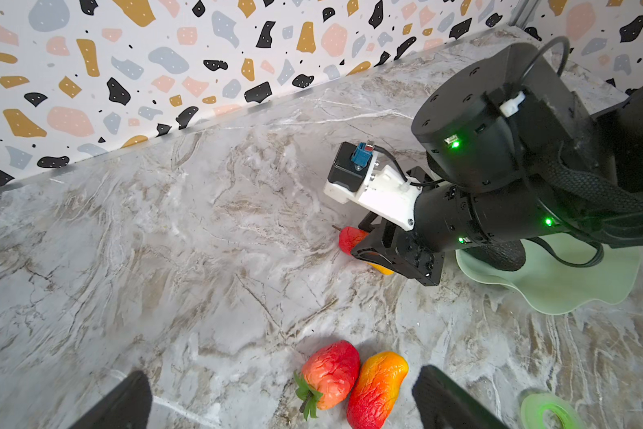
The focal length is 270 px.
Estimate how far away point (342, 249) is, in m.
0.374
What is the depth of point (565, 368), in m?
0.304
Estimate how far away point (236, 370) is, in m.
0.318
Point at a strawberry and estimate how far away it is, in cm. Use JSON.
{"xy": [326, 379], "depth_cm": 27.0}
